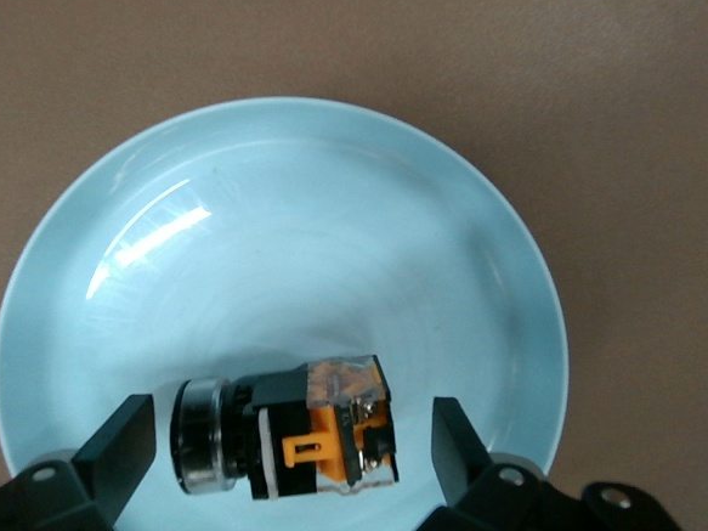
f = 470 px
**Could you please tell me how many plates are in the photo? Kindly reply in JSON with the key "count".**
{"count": 1}

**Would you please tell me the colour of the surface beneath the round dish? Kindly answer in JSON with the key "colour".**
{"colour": "brown"}

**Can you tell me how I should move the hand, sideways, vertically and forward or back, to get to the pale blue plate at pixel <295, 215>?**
Right 1mm, up 72mm, forward 0mm

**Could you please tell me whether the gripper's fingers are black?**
Yes, the gripper's fingers are black.

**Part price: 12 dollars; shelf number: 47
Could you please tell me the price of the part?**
The part's price is 12 dollars.

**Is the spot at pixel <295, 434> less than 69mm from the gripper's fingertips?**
Yes

